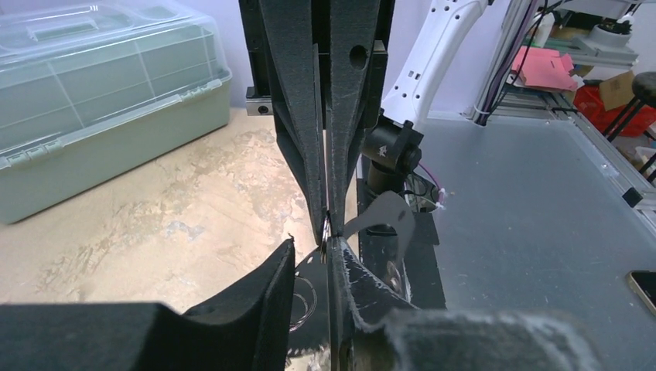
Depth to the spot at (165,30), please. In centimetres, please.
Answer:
Close to 50.5 centimetres.
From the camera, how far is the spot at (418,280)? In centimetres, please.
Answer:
About 46.1 centimetres.
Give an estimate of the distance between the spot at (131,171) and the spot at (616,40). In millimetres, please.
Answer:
Close to 1433 millimetres.
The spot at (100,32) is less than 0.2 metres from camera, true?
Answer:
nope
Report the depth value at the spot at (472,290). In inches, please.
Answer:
The depth is 18.0 inches.
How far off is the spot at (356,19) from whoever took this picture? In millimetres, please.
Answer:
Roughly 132 millimetres from the viewpoint.
